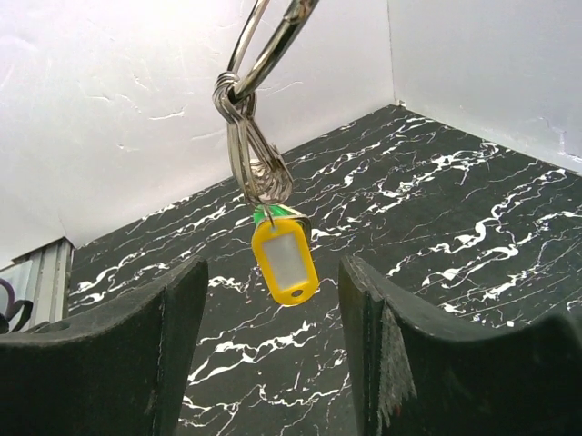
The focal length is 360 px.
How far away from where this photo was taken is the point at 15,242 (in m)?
0.62

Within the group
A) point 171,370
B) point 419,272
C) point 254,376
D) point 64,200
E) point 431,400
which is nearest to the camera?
point 431,400

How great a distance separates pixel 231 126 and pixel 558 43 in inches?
21.81

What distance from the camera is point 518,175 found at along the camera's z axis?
0.51m

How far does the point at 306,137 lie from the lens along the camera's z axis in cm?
74.2

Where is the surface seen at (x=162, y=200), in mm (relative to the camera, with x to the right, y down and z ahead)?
(-246, -40, 679)

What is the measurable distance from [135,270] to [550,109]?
0.66 metres

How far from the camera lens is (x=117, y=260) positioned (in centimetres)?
57.7

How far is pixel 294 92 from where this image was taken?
0.70m

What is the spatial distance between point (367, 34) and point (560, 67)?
0.35 metres

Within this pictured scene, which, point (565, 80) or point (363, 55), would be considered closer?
point (565, 80)

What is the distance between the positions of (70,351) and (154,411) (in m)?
0.05

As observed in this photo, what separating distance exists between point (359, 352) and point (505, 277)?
35.3cm

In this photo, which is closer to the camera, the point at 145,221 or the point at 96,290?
the point at 96,290

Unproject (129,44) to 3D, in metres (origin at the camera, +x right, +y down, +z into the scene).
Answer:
(-0.252, -0.274, 0.549)

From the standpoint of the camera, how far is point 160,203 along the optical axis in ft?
2.22

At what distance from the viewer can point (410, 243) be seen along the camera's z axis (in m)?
0.46

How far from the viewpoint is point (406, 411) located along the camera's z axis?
0.255ft

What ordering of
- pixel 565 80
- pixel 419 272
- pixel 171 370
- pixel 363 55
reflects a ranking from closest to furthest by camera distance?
1. pixel 171 370
2. pixel 419 272
3. pixel 565 80
4. pixel 363 55

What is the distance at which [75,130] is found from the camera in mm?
575

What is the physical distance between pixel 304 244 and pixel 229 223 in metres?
0.45

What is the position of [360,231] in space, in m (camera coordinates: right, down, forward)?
(0.095, 0.014, 0.496)

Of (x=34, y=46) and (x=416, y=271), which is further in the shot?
(x=34, y=46)
